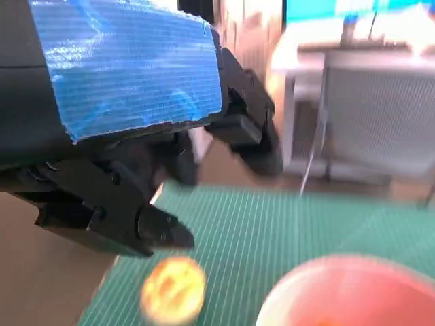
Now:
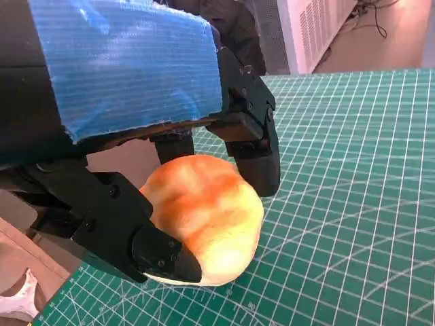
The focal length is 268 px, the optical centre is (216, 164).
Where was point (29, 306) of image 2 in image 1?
out of view
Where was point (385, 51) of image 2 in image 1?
hidden
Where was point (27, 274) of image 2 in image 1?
out of view
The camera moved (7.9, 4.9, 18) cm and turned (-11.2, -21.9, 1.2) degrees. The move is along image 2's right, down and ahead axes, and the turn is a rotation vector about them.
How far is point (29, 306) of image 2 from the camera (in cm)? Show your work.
Same point in image 1: out of view, so can't triangulate
Estimated depth ≈ 52.9 cm
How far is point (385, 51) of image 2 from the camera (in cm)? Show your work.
Same point in image 1: hidden, so can't triangulate
Estimated depth ≈ 151.6 cm
